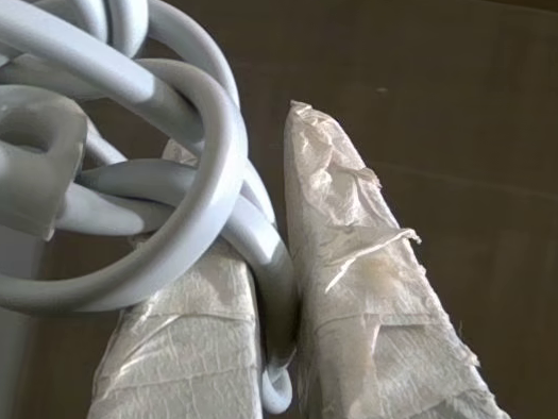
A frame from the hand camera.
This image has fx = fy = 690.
does the camera sit more than 0.76m from point <348, 62>
Reply YES or NO.

YES

Estimate the distance from the camera to point <497, 110>. Reply in plain English.

Along the camera's viewing axis, point <497, 110> is 1.047m out.

Compute the depth of point <461, 17> in camera coordinates. Reply in plain English.

The camera is separated from point <461, 17> by 1.046m.

